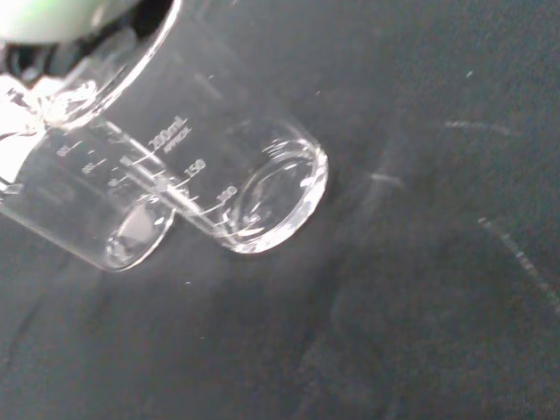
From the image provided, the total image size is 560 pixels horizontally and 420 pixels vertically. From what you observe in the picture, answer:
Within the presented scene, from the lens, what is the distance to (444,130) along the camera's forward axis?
0.681ft

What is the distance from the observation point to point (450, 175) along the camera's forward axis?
0.193m

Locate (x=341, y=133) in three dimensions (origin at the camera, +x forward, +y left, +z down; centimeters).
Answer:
(24.8, -2.8, -3.5)

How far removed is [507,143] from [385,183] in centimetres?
4.6

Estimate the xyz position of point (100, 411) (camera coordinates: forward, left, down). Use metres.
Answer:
(0.246, 0.081, 0.091)

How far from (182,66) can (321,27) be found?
6.09 inches

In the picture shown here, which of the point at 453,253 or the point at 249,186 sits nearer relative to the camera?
the point at 453,253

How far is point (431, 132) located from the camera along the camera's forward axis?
211 mm

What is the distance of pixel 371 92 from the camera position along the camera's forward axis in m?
0.251

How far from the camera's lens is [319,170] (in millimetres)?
236

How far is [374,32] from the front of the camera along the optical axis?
279 millimetres

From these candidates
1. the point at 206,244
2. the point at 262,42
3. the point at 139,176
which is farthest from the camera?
the point at 262,42

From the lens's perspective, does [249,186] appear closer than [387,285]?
No

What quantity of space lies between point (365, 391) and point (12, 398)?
9.10 inches

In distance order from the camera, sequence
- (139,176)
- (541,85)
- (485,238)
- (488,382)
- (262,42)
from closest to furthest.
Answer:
1. (488,382)
2. (485,238)
3. (541,85)
4. (139,176)
5. (262,42)

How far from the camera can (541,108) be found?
185mm

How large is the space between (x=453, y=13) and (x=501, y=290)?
0.144 meters

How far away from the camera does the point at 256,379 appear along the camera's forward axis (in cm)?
19.6

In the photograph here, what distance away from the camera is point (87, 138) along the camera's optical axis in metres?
0.194

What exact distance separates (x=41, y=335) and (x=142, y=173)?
172 millimetres

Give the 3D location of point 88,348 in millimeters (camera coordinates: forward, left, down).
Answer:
(284, 99, 72)

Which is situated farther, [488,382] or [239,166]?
[239,166]

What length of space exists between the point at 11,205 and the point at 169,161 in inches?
5.10
